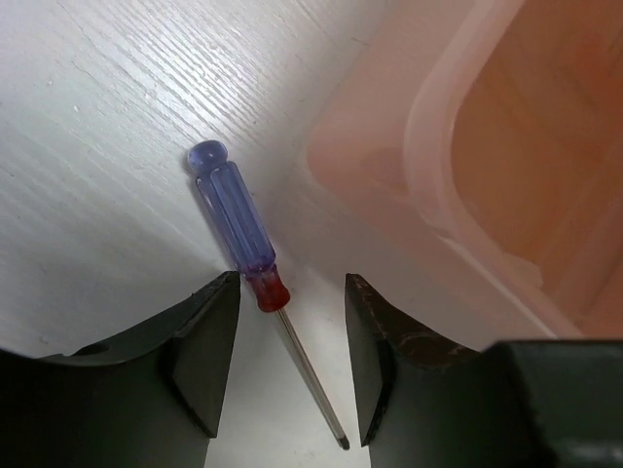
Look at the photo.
[request] Which direction and how far sideways to align the fingertips with the blue-and-red screwdriver at pixel <221, 187>?
[reply] 2.6 centimeters left
[request] Depth of the blue-and-red screwdriver at pixel <221, 187> from the viewer?
[reply] ~14.3 centimeters
